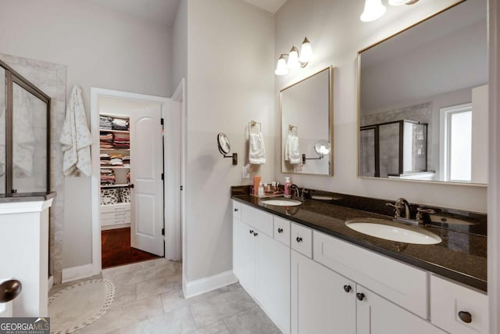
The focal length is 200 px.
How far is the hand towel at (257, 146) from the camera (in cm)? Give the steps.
Edge pixels: (257, 132), (257, 164)
True size ~ 34.6 cm
Size in the image = 164 - 132 = 32 px
Distance from the camera = focal length * true size / size in the image = 200 * 34.6 / 32 = 216.2 cm
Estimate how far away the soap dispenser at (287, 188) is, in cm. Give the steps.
Edge pixels: (287, 176), (287, 197)
True size ~ 20.7 cm
Size in the image = 197 - 176 = 21 px
Distance from the camera = focal length * true size / size in the image = 200 * 20.7 / 21 = 197.1 cm
